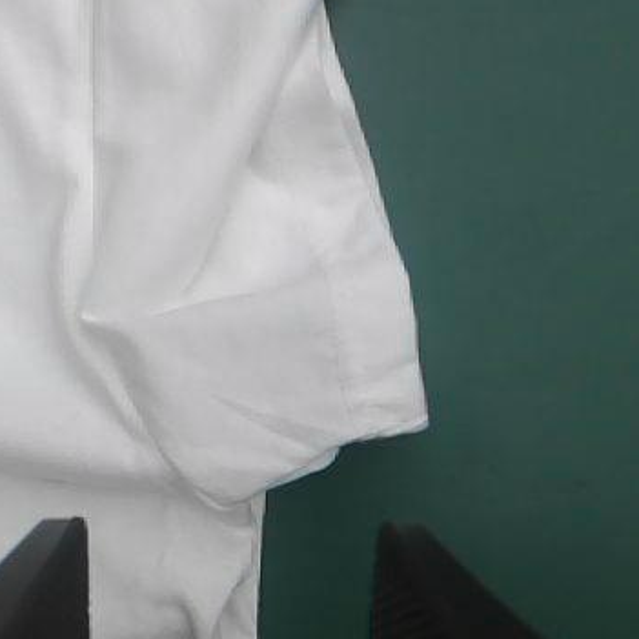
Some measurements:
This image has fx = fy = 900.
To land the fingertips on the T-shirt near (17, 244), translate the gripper 6.4 centimeters to the left, 0.6 centimeters up and 16.5 centimeters forward.
